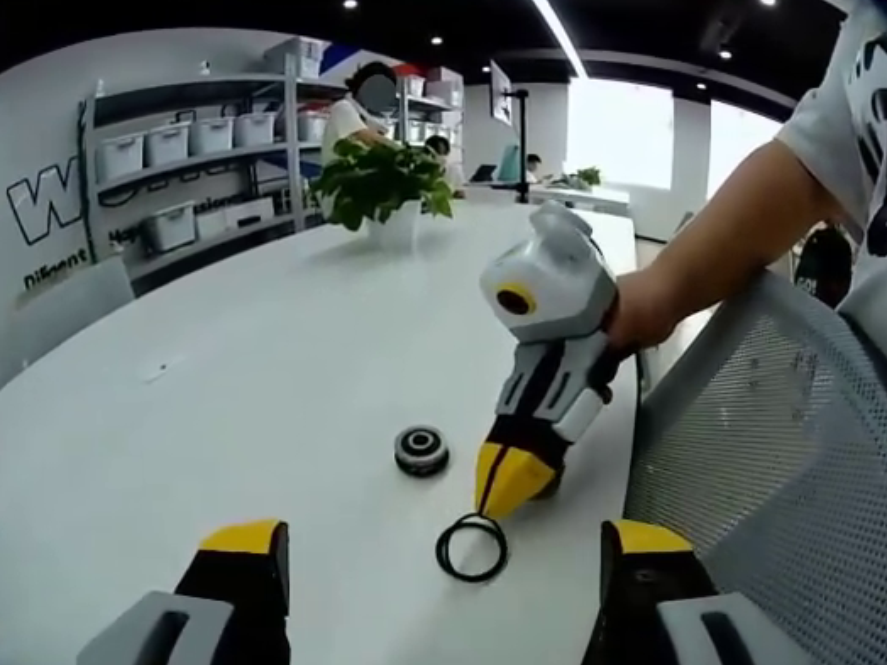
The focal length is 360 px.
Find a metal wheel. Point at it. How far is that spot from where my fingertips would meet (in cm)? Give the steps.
Where the fingertips would meet: at (469, 530), depth: about 11.6 cm
Metal wheel: at (420, 449), depth: about 26.7 cm
Ahead = object depth - fingertip depth = 26.7 - 11.6 = 15.1 cm
Right of the fingertips: about -3.3 cm
Down from the fingertips: about 0.8 cm
Total distance = sqrt(ahead^2 + right^2 + down^2) = sqrt(15.1^2 + (-3.3)^2 + 0.8^2) = 15.5 cm
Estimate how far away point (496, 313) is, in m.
0.249
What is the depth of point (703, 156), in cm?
374.8
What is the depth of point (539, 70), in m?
4.104
